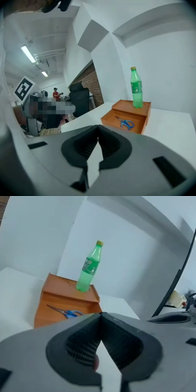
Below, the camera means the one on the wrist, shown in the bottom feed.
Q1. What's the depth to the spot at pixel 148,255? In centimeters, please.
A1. 78.0

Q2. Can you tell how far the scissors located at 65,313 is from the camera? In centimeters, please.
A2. 37.1

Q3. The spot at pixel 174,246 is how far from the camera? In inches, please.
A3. 31.4

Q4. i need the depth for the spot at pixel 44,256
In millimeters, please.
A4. 442

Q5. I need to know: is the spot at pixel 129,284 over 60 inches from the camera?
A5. Nope

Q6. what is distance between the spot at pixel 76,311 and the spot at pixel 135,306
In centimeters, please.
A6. 85.8

